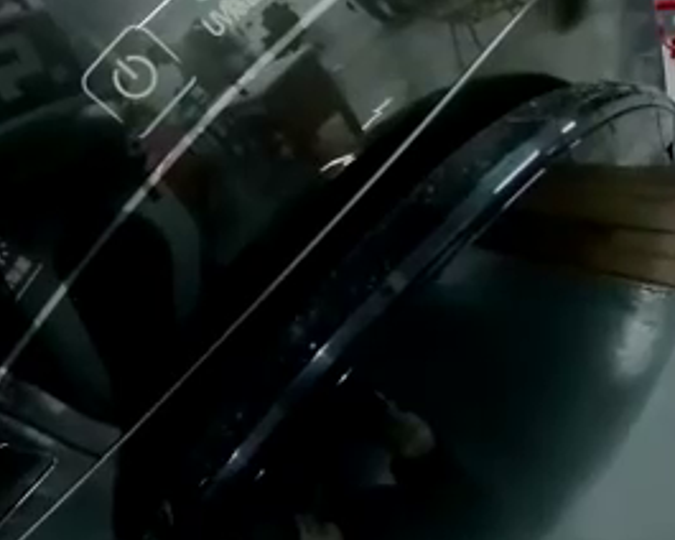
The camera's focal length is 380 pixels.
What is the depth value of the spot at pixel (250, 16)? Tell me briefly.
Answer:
Depth: 8.0 cm.
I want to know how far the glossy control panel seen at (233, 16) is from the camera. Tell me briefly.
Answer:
It's about 7.7 cm away.
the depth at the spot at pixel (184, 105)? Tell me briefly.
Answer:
The depth is 7.7 cm.
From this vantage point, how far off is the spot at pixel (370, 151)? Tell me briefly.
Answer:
10.8 cm, roughly.
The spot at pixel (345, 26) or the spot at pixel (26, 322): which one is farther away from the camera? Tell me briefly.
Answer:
I think the spot at pixel (345, 26).
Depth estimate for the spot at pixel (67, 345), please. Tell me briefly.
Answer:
Close to 7.6 cm.
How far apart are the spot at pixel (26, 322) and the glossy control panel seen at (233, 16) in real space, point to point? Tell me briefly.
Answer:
Around 8.3 cm, point to point.
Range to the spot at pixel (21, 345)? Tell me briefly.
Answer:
Estimated at 6.9 cm.
